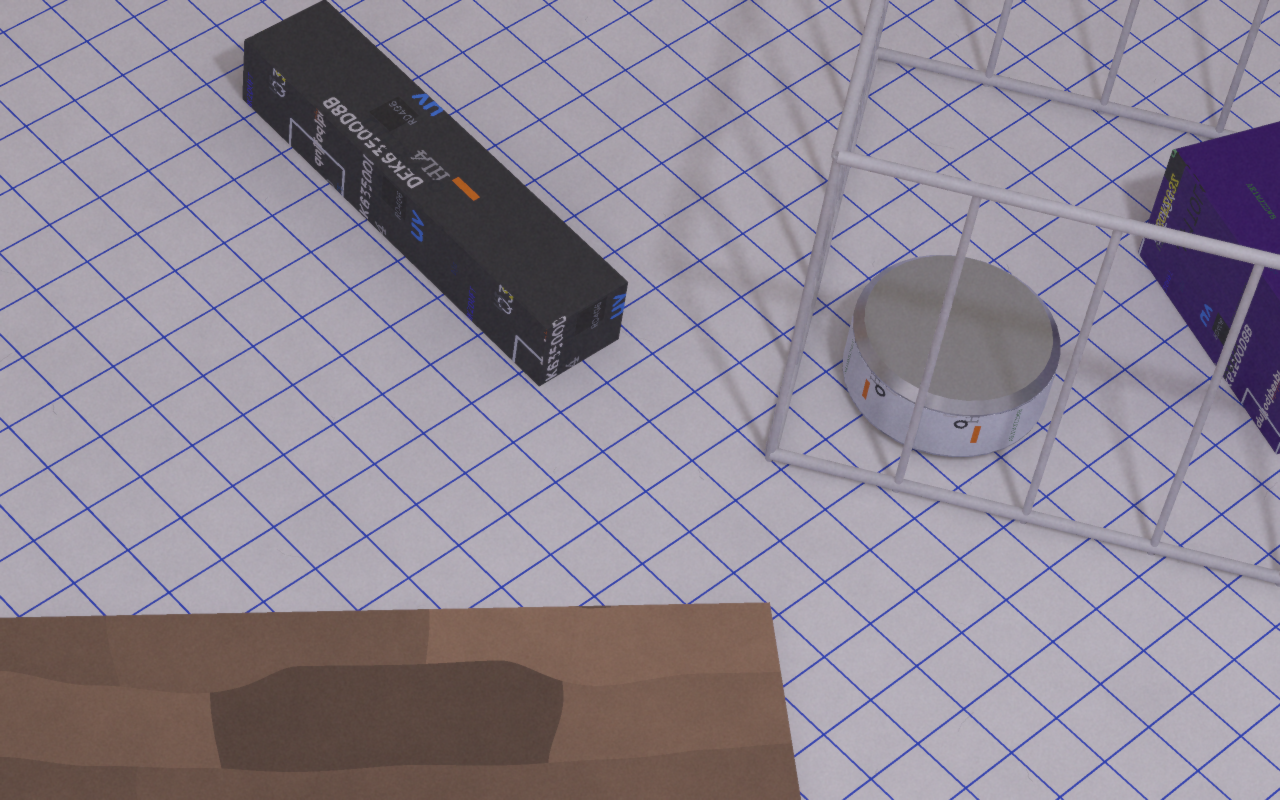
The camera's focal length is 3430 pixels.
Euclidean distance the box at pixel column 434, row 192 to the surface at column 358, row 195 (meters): 0.05
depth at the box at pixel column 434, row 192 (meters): 1.39
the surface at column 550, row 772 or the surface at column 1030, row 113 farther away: surface at column 1030, row 113
